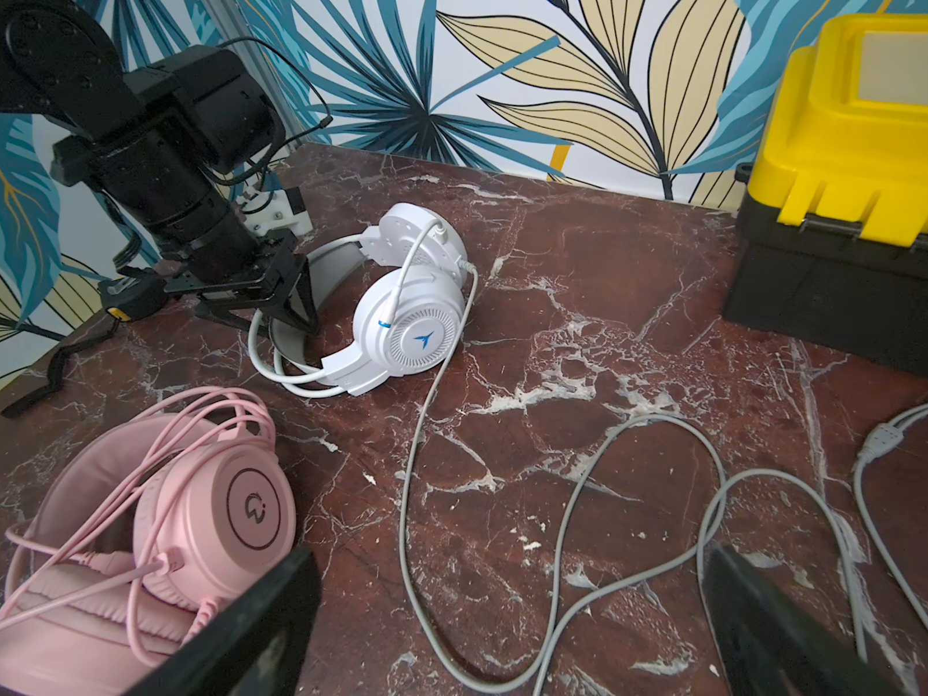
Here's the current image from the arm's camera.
Measuring horizontal pixel position from the image's left edge, is the white headset near (406, 326) nearer to that edge than the pink headset near (232, 511)?
[A] yes [B] no
[B] no
To carry the white headset near (406, 326) over to the pink headset near (232, 511), should the arm head toward the left side of the frame?
[A] yes [B] no
[A] yes
If you crop this photo from the top edge downward, is the white headset near (406, 326) the last of the two to be cut away, compared with the pink headset near (232, 511)?
[A] no [B] yes
[A] no
A caption banner slides in from one edge of the photo. From which edge, top or bottom, must it come to cover the white headset near (406, 326) before the pink headset near (232, 511)?
[A] top [B] bottom
[A] top
